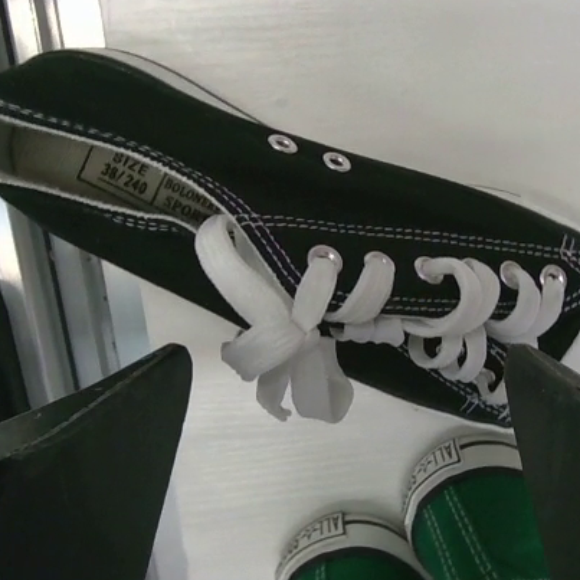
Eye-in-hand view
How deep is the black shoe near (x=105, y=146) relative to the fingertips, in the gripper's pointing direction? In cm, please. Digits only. 3.9
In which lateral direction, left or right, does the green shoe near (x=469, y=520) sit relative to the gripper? right
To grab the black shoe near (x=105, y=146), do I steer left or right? left
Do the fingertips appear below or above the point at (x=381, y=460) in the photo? above
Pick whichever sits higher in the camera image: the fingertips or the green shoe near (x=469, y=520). the fingertips
